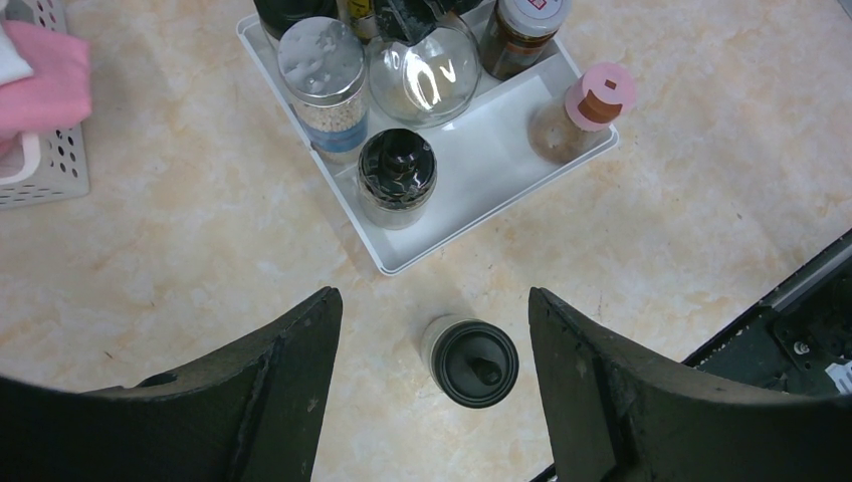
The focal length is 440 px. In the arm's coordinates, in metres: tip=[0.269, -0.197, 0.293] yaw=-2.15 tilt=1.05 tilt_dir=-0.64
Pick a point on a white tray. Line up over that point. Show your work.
White tray: pixel (492, 170)
Spot straight below the gripper: (401, 310)
Error right in the picture ≈ 0.092 m
Error up in the picture ≈ 0.144 m
Picture right, in the arm's axes = (cos(yaw), sin(yaw)) = (cos(-2.15), sin(-2.15)) = (-0.547, -0.837)
Picture up, in the arm's axes = (-sin(yaw), cos(yaw)) = (0.837, -0.547)
Move = error right * picture right + error up * picture up = 0.092 * (-0.547, -0.837) + 0.144 * (0.837, -0.547) = (0.070, -0.156) m
Target = tip + move = (0.269, -0.197) + (0.070, -0.156) = (0.339, -0.353) m
Length of the move = sqrt(0.070^2 + (-0.156)^2) = 0.171 m
Lined up before moving (within 0.02 m)? 0.171 >= 0.02, so no
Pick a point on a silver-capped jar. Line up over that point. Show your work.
Silver-capped jar: pixel (321, 50)
Spot straight below the gripper: (401, 310)
Error right in the picture ≈ -0.062 m
Error up in the picture ≈ 0.165 m
Picture right, in the arm's axes = (cos(yaw), sin(yaw)) = (cos(-2.15), sin(-2.15)) = (-0.547, -0.837)
Picture up, in the arm's axes = (-sin(yaw), cos(yaw)) = (0.837, -0.547)
Move = error right * picture right + error up * picture up = -0.062 * (-0.547, -0.837) + 0.165 * (0.837, -0.547) = (0.172, -0.038) m
Target = tip + move = (0.269, -0.197) + (0.172, -0.038) = (0.441, -0.235) m
Length of the move = sqrt(0.172^2 + (-0.038)^2) = 0.176 m
Lined up before moving (within 0.02 m)? 0.176 >= 0.02, so no
